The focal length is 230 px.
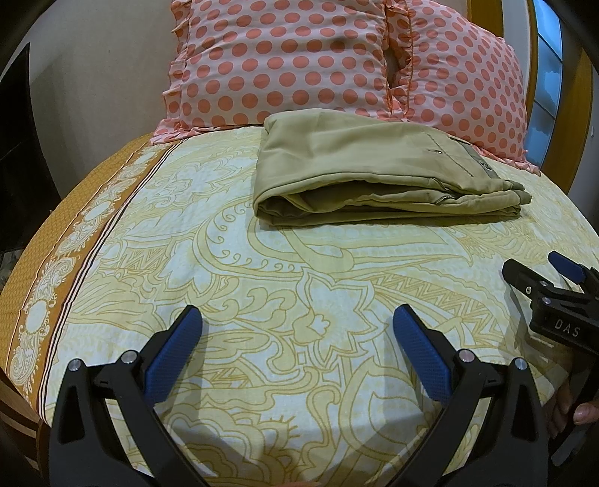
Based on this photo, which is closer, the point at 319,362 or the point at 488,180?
the point at 319,362

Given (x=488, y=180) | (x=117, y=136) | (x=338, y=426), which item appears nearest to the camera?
(x=338, y=426)

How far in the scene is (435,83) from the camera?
324mm

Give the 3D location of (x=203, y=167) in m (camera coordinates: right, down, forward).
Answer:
(-0.112, -0.094, 0.248)

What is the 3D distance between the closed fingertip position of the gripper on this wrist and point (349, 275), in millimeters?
37

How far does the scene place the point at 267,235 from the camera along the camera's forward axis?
162 mm

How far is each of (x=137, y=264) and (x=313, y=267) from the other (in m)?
0.127

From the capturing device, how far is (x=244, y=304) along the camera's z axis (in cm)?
12.2

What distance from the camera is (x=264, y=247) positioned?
15.3 centimetres

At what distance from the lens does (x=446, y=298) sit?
123 mm

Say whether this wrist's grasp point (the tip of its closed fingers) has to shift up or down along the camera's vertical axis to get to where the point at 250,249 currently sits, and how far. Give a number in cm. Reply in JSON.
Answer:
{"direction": "up", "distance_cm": 3.3}

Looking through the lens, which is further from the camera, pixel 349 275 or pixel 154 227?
pixel 154 227

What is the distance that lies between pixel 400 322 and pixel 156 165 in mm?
340

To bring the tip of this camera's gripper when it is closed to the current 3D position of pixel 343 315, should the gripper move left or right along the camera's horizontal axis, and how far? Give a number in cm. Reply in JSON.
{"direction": "right", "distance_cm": 2.5}

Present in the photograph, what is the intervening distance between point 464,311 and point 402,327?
59mm

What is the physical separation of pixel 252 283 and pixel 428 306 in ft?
0.352

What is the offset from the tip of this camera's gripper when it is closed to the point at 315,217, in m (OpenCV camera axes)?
(0.014, -0.057, 0.042)

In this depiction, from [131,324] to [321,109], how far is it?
31.4 cm

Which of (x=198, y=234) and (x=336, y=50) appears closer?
(x=198, y=234)

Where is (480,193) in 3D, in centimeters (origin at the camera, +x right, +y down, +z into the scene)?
(18.6, -5.3, 17.4)

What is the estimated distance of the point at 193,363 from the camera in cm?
9.6

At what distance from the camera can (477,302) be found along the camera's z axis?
117 millimetres

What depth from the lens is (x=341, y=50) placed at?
0.304m

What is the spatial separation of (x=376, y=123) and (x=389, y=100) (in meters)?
0.162

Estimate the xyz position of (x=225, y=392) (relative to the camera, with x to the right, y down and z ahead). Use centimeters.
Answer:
(-3.3, 6.7, 8.7)

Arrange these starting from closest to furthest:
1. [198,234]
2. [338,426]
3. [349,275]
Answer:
[338,426] → [349,275] → [198,234]

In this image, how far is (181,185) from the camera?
22.0 cm
